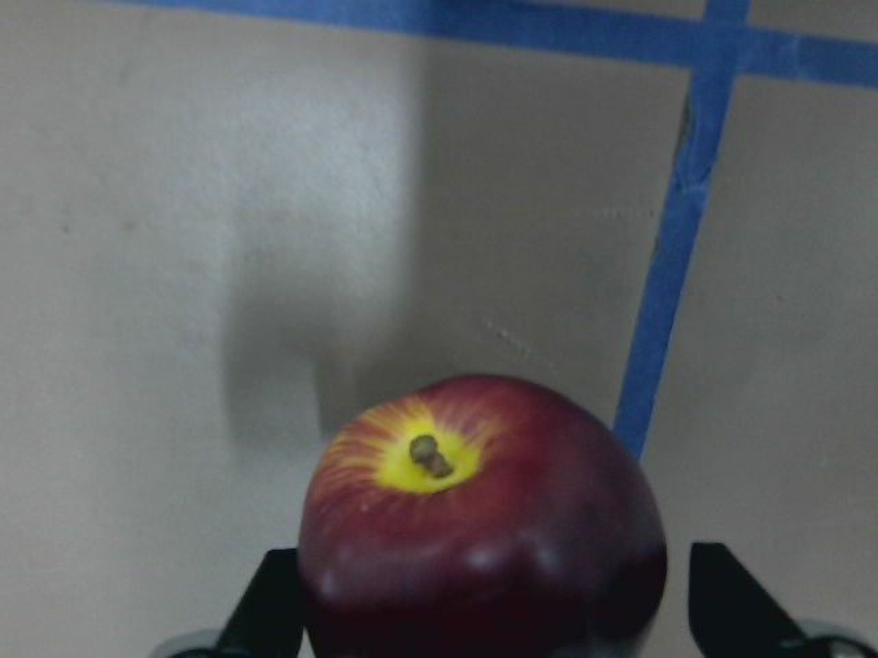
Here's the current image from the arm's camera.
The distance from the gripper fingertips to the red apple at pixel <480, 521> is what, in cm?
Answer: 4.1 cm.
